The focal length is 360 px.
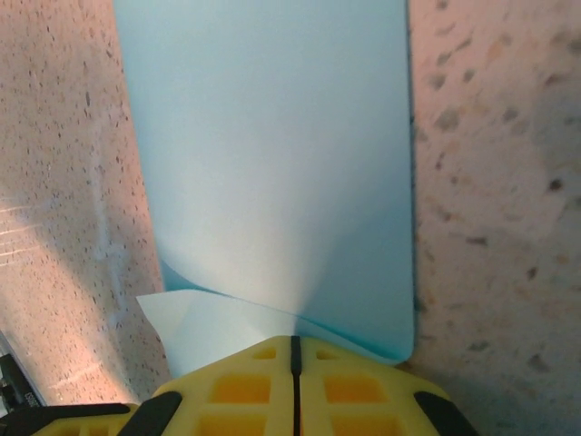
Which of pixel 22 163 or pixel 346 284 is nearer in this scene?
pixel 346 284

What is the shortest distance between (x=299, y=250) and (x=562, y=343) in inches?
2.12

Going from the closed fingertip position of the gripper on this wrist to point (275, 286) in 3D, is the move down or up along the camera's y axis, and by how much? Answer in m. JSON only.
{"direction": "up", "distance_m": 0.017}

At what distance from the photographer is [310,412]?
56 millimetres

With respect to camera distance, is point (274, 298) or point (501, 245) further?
point (274, 298)

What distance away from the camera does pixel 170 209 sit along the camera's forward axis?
0.121 meters

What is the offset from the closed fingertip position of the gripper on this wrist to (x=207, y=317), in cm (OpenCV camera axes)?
(-3.0, -0.2, 2.8)

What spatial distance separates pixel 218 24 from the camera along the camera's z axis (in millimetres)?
88

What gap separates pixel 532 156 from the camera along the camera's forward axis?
0.054 meters

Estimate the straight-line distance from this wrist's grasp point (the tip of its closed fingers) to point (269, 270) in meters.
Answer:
0.023

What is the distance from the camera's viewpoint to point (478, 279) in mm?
62

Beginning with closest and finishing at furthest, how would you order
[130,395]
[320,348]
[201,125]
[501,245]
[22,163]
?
[501,245], [320,348], [201,125], [130,395], [22,163]

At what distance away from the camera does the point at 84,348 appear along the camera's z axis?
0.219 m

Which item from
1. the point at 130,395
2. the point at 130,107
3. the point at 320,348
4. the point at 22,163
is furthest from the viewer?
the point at 22,163

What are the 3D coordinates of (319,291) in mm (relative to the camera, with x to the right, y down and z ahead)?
(7, 17, 87)

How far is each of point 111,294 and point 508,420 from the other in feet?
0.548

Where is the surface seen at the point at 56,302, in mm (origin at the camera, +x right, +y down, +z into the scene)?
(-158, 54, 237)

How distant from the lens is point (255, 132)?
0.290ft

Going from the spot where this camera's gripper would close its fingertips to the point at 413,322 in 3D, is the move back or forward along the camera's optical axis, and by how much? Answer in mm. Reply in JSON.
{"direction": "back", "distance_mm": 21}

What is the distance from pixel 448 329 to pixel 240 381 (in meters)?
0.042

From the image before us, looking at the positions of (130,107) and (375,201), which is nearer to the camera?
(375,201)

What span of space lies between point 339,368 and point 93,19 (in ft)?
0.464

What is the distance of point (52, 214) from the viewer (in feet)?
0.665

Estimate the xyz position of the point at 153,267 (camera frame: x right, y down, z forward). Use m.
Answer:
(-0.054, 0.018, 0.138)

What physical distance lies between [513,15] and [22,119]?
239mm

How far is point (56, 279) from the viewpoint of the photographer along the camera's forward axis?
0.225 m

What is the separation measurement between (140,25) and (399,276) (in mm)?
107
